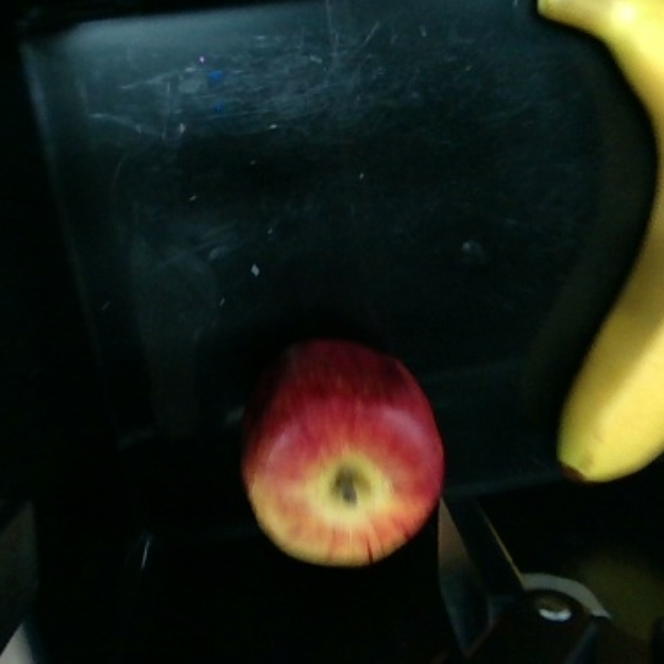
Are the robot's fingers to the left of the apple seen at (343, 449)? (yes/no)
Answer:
Yes.
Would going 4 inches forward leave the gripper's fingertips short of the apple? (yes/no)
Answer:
No.
